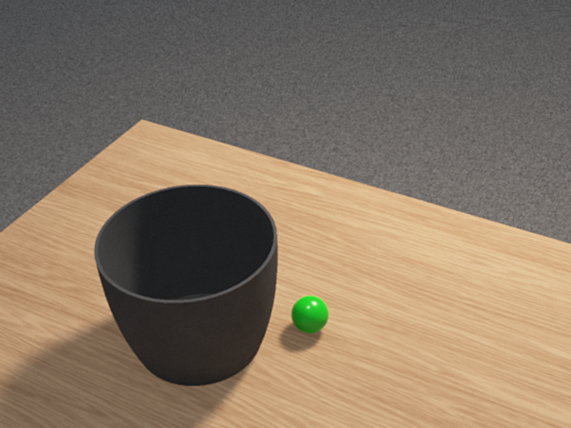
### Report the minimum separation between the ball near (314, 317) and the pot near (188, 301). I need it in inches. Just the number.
1.0

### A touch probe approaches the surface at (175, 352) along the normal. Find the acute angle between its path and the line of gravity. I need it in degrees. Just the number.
82

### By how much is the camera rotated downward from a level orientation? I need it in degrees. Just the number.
38

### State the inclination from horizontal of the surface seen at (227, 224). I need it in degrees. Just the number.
85

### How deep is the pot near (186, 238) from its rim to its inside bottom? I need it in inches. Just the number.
5.7

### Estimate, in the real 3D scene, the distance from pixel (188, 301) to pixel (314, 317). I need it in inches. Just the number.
7.4

